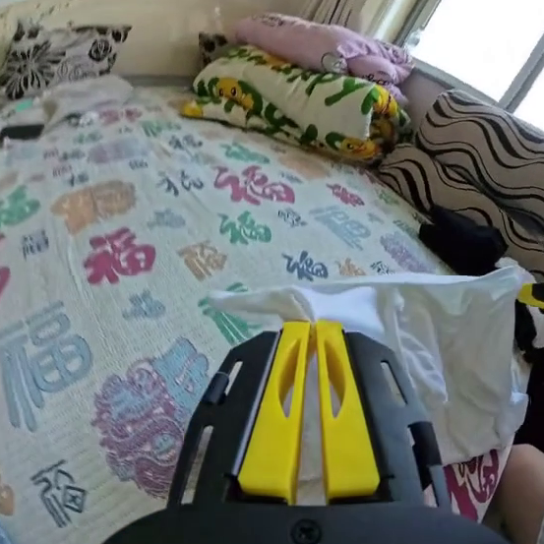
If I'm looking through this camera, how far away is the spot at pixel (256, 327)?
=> It's 38.5 centimeters away.
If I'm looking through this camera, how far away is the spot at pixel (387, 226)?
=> It's 78.7 centimeters away.
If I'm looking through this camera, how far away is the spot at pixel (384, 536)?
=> It's 3.4 centimeters away.
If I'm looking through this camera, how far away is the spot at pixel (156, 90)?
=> It's 123.9 centimeters away.
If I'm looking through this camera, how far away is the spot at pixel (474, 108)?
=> It's 82.5 centimeters away.
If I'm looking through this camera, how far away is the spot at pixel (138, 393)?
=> It's 29.4 centimeters away.
